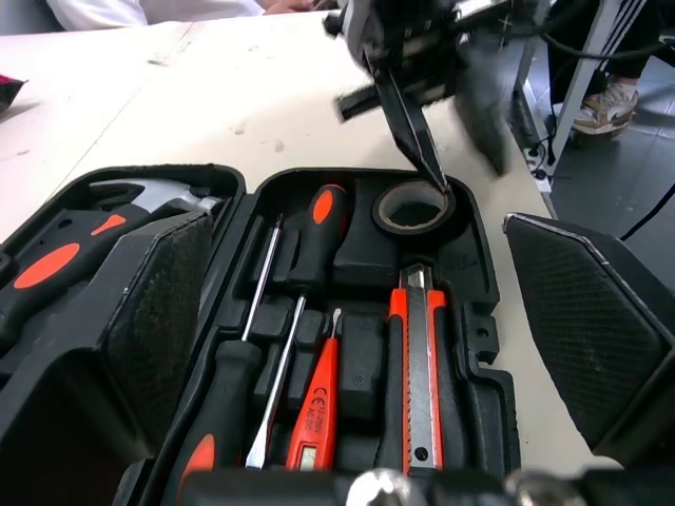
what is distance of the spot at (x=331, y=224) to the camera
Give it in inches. ~9.9 in
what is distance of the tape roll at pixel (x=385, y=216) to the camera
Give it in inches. ~10.0 in
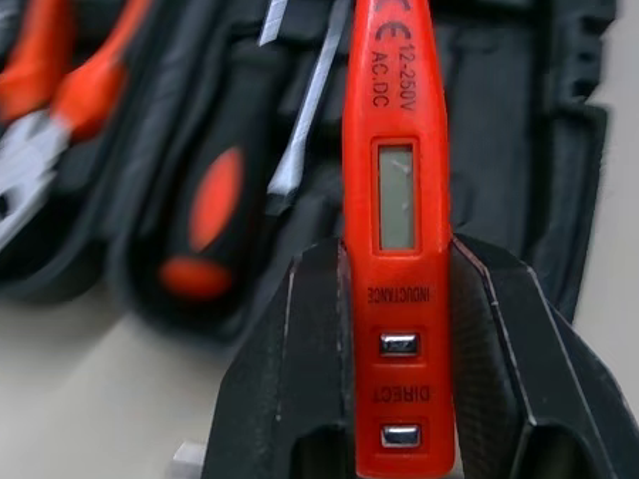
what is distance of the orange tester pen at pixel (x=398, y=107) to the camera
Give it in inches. ~3.6 in
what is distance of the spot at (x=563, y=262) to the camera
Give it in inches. ~7.5 in
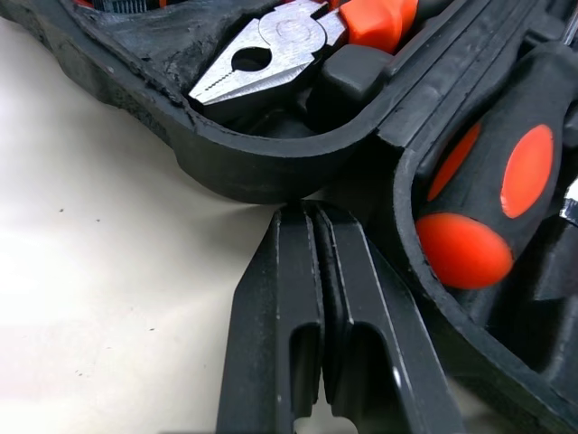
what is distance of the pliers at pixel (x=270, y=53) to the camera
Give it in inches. ~3.5 in
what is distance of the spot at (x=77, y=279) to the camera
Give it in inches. ~3.3 in
